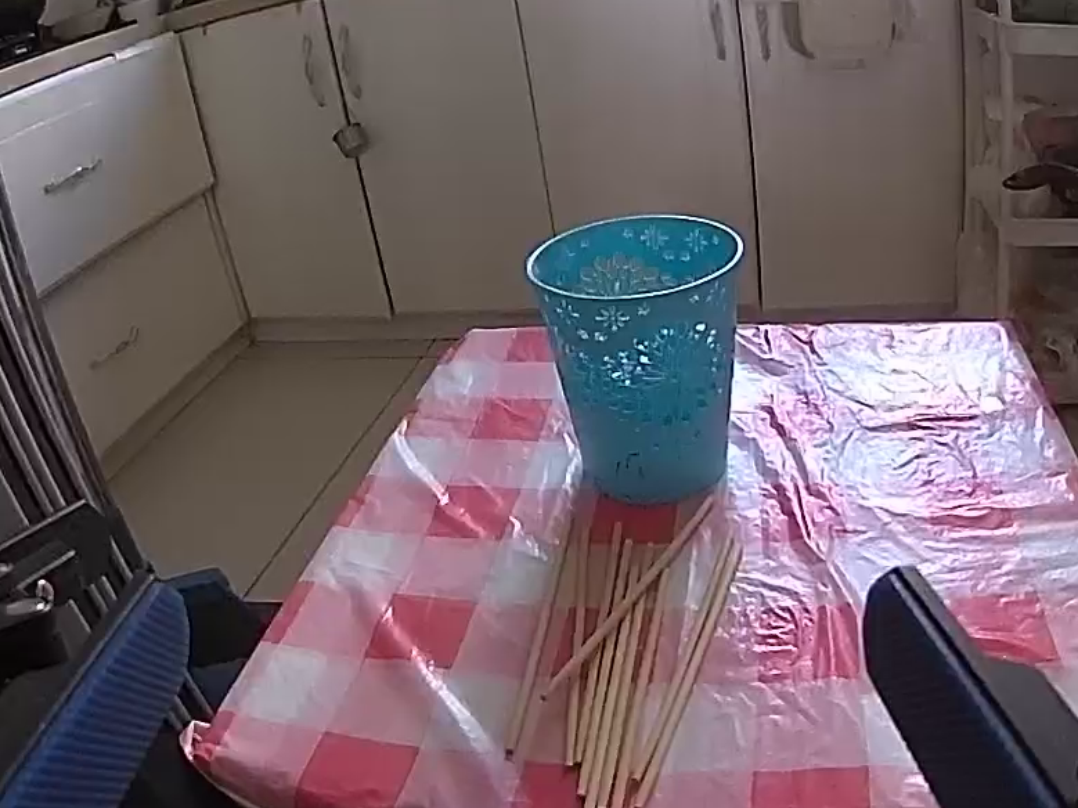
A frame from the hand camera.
For this image, determine the depth of the teal cut-out basket. Measure in cm. -> 50.6 centimeters
The teal cut-out basket width in cm? -> 11.2 centimeters
